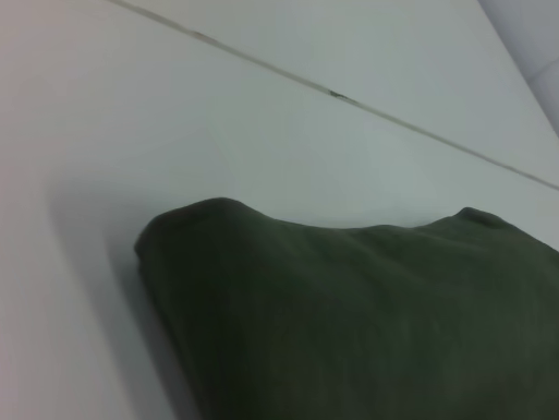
Question: Pixel (301,244) to the shirt seen at (396,350), how far? Round it.
Answer: 5 cm

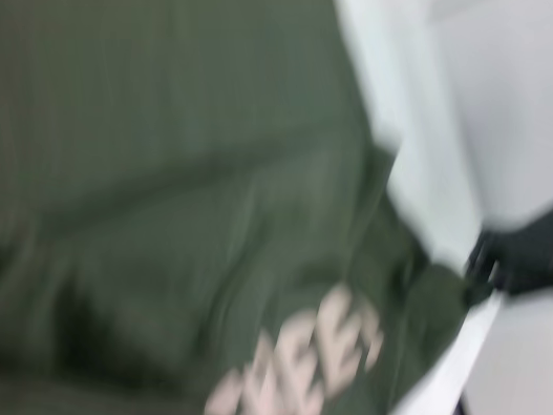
Question: The white worktop seen at (434,129) to pixel (78,89), how far? Round it.
Answer: 60 cm

